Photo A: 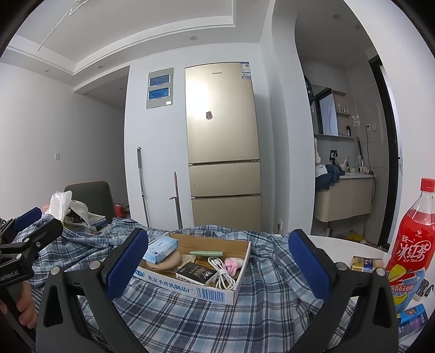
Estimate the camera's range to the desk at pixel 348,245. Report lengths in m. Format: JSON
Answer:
{"estimate_m": 0.34}
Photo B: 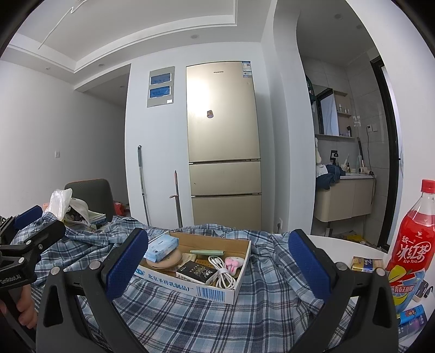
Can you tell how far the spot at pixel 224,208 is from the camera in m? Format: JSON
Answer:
{"estimate_m": 1.23}
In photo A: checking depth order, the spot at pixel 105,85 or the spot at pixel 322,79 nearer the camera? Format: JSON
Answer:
{"estimate": "spot at pixel 322,79"}
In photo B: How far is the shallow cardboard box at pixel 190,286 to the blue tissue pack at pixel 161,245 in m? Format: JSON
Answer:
{"estimate_m": 0.12}
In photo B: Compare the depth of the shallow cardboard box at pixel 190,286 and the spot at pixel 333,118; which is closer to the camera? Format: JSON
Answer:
{"estimate": "shallow cardboard box at pixel 190,286"}
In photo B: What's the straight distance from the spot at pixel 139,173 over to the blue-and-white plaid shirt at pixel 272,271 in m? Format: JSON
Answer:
{"estimate_m": 1.81}
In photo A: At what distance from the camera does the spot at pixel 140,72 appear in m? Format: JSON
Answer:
{"estimate_m": 1.64}
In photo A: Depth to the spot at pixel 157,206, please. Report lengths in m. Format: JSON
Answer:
{"estimate_m": 1.80}
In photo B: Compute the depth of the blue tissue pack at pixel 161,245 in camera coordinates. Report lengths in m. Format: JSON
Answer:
{"estimate_m": 0.32}
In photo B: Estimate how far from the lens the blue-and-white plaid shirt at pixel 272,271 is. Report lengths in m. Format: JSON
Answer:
{"estimate_m": 0.30}
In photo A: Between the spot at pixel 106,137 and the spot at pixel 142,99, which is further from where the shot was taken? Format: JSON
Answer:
{"estimate": "spot at pixel 106,137"}
